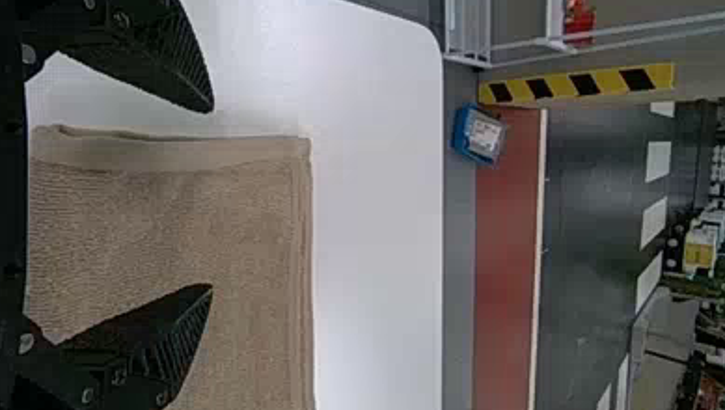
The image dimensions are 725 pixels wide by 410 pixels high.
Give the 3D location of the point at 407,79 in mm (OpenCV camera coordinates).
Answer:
(42, -119, 380)

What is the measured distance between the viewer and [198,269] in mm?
245

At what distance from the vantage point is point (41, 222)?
190mm

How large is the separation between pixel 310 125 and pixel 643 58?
173.4 cm

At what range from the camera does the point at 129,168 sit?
8.45 inches

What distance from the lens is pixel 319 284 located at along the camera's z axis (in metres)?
0.325

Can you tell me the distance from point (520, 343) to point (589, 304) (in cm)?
159.1

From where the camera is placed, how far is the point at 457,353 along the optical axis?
6.907ft

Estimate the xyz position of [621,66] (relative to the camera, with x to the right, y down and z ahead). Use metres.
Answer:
(1.036, -0.556, 1.582)

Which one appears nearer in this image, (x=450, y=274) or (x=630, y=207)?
(x=450, y=274)

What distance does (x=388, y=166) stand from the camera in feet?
1.220

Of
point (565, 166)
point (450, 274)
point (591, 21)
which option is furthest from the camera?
point (565, 166)

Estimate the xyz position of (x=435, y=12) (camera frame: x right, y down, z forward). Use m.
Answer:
(0.316, -0.840, 1.731)

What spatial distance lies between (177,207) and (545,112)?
9.280 feet

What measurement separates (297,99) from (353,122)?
2.30 inches

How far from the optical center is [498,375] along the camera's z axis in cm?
248.9

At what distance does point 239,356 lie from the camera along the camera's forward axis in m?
0.270

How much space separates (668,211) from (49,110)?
8635 mm

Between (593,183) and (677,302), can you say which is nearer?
(593,183)

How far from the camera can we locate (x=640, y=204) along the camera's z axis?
16.953ft

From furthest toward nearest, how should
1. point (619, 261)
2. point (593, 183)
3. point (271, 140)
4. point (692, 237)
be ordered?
point (692, 237) → point (619, 261) → point (593, 183) → point (271, 140)

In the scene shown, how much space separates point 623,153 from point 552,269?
219.2 centimetres

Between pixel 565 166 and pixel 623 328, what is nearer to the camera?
pixel 565 166
